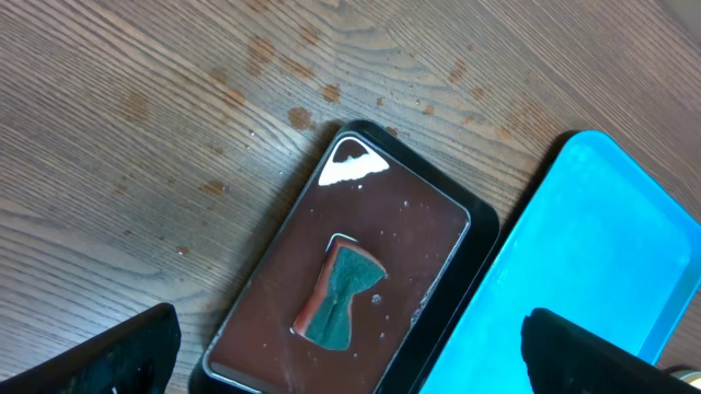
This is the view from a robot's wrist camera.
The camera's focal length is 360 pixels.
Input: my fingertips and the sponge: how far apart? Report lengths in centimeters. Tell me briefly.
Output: About 23.2 centimetres straight-line.
